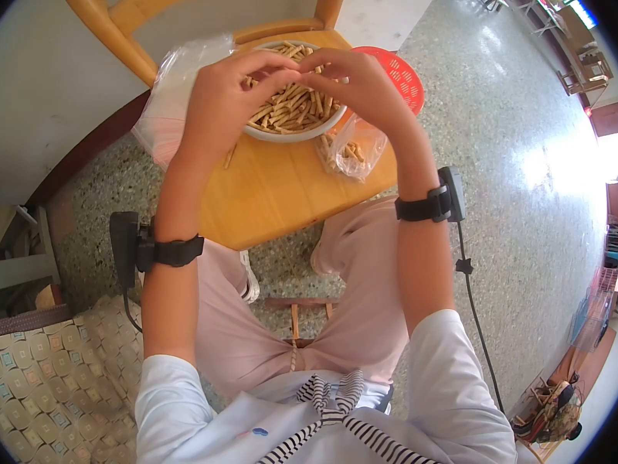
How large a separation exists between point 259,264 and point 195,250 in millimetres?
583

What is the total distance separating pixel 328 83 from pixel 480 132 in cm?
114.5

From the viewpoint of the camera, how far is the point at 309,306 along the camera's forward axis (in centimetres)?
80.6

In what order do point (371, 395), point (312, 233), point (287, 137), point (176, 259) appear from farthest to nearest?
point (312, 233)
point (371, 395)
point (287, 137)
point (176, 259)

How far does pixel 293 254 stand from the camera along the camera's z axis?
0.80 m

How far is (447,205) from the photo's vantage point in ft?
0.83

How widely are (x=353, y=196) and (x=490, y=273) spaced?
1.02 metres

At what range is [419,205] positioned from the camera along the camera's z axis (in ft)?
0.78

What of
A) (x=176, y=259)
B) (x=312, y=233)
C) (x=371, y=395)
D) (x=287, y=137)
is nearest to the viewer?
(x=176, y=259)

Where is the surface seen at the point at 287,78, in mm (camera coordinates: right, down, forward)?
(-17, -139, 182)

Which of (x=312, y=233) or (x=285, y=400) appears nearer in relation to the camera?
(x=285, y=400)

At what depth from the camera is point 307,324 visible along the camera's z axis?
818 mm

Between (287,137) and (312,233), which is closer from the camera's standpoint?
(287,137)

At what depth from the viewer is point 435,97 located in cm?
83.1

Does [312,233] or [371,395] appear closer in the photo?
[371,395]

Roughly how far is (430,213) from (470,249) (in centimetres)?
86.0

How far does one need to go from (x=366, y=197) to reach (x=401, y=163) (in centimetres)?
16.1

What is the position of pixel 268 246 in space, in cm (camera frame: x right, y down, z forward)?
(-13.7, 5.0, 79.4)

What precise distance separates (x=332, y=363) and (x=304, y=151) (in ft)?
1.22

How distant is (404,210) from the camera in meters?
0.25

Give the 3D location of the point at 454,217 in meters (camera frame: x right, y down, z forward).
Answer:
(0.182, -0.017, 0.255)

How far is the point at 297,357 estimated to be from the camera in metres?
0.40

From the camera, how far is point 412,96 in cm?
35.5
